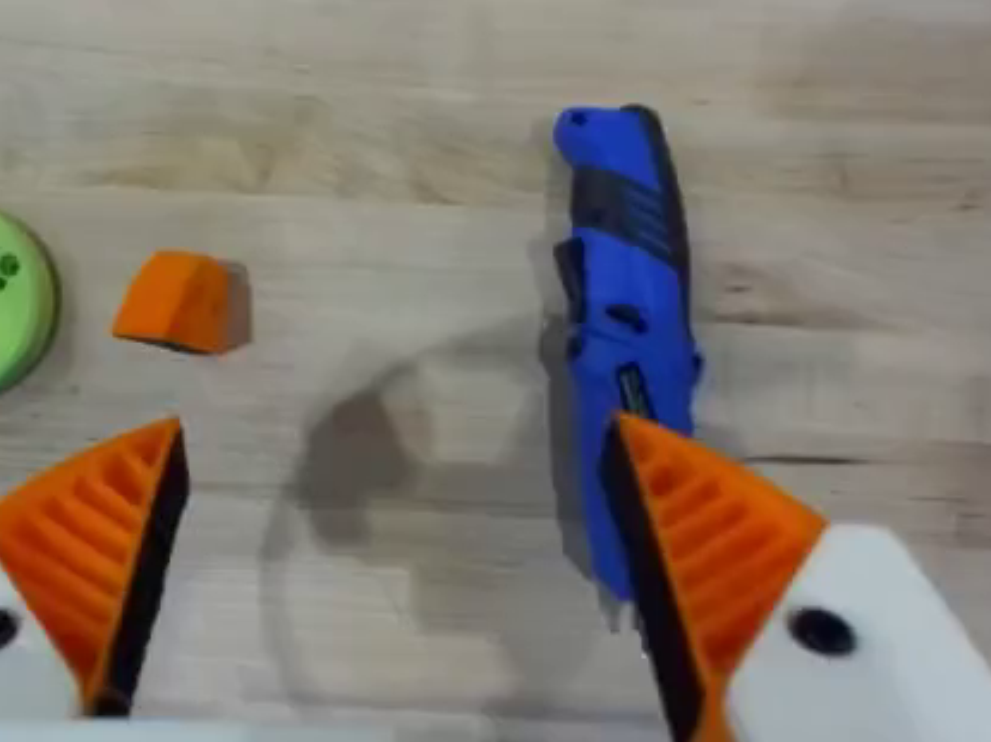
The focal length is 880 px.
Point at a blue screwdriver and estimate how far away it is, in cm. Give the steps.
Pixel: (630, 264)
Opposite edges: (567, 363), (698, 352)
Apparent size = √((698 - 567)² + (363 - 352)²) = 131 px
True size ≈ 5.3 cm
Depth = focal length · true size / apparent size = 880 · 5.3 / 131 = 35.6 cm
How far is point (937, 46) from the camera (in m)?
0.388
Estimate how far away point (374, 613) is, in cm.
39.4
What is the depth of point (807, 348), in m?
0.388
